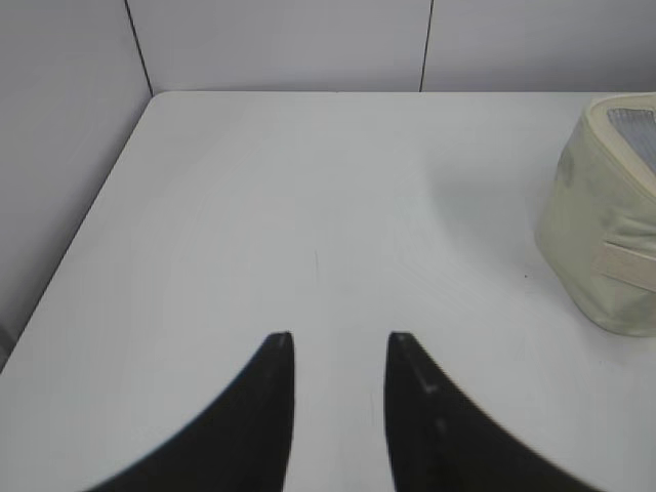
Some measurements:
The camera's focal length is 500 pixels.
> Estimate the camera's range to pixel (502, 289).
About 46.3 cm
> Estimate how far from the lens the bag at pixel (607, 215) is.
About 37.2 cm
> Does the camera see pixel (503, 472) from a shorter distance than pixel (597, 353)?
Yes
> how much further back is pixel (482, 283) compared to pixel (587, 207)
About 7.4 cm
